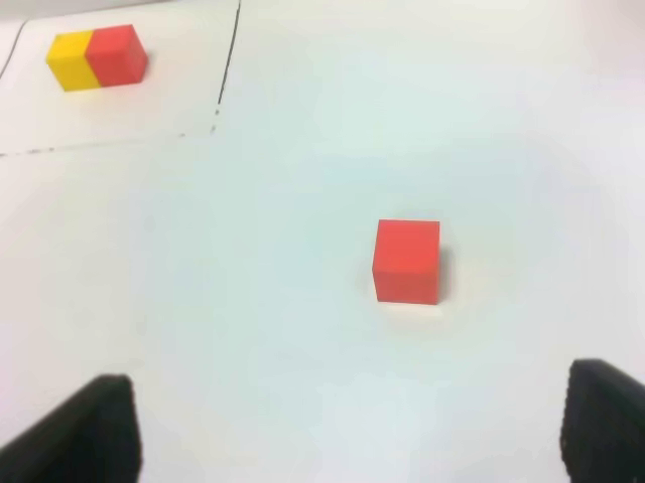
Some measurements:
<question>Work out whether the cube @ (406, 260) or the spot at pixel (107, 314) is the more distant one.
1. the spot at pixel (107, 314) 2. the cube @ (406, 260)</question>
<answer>1. the spot at pixel (107, 314)</answer>
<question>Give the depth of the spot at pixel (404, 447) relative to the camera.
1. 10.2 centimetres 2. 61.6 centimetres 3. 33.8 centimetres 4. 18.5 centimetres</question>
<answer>3. 33.8 centimetres</answer>
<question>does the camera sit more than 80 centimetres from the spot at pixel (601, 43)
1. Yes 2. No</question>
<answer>2. No</answer>
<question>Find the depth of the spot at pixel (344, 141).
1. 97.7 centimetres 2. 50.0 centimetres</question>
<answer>2. 50.0 centimetres</answer>
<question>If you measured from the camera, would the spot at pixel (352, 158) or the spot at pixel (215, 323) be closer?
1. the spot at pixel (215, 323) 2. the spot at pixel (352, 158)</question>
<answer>1. the spot at pixel (215, 323)</answer>
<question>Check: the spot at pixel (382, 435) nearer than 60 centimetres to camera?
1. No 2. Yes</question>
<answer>2. Yes</answer>
